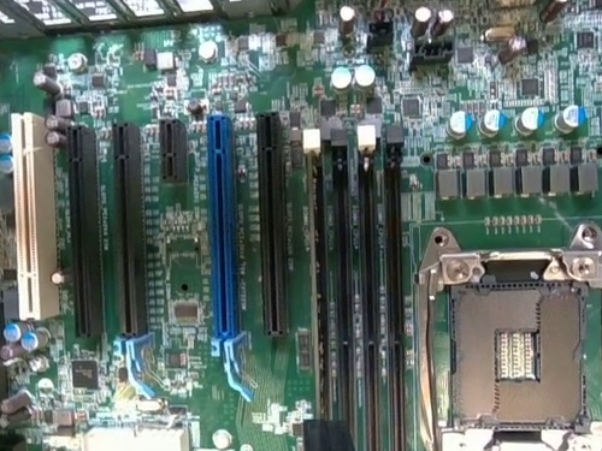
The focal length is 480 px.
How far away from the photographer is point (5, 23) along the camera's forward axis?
20.0 cm

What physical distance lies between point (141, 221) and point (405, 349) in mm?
123

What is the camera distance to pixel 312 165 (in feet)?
0.572

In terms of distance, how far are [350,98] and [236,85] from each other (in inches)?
1.91

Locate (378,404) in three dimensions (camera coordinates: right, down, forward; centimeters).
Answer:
(3.2, 7.4, 19.0)

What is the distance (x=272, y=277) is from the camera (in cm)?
19.2

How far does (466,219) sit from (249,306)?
0.314 ft

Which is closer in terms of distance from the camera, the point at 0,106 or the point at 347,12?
the point at 347,12

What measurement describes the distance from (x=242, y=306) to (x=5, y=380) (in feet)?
0.373

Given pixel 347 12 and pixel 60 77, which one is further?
pixel 60 77

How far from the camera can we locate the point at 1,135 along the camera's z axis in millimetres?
202

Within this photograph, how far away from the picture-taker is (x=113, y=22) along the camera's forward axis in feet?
0.668

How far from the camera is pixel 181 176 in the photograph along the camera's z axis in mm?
198

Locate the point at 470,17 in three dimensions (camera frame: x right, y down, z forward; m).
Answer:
(0.068, -0.083, 0.196)

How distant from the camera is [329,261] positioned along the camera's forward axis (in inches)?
7.65

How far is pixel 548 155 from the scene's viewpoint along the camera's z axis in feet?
0.625

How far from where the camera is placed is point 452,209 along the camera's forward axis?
193 millimetres

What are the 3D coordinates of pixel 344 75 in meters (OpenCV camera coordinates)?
(0.017, -0.059, 0.191)

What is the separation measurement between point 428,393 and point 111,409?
0.137 m

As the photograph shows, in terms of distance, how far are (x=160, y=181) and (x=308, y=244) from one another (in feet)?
0.229
